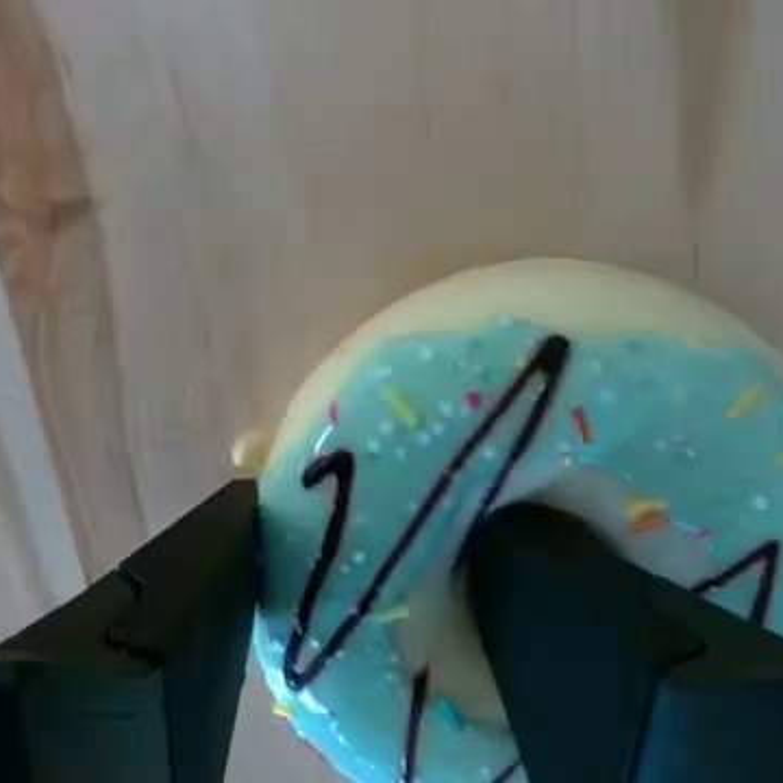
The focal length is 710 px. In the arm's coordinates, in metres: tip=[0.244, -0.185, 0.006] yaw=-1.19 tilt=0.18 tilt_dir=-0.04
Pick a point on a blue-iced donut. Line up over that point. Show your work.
Blue-iced donut: pixel (590, 490)
Where the gripper would land: (375, 521)
Offset right in the image ≈ 0.025 m
Offset up in the image ≈ 0.011 m
Image right, in the arm's axes = (cos(yaw), sin(yaw)) = (cos(-1.19), sin(-1.19)) = (0.372, -0.928)
Image up, in the arm's axes = (-sin(yaw), cos(yaw)) = (0.928, 0.372)
Move = offset right · image right + offset up · image up = 0.025 · (0.372, -0.928) + 0.011 · (0.928, 0.372) = (0.020, -0.019) m
Goal = tip + move = (0.244, -0.185) + (0.020, -0.019) = (0.264, -0.204) m
Length of the move = √(0.020² + (-0.019)²) = 0.028 m
Lined up already (within 0.02 m)? 0.028 ≥ 0.02, so no
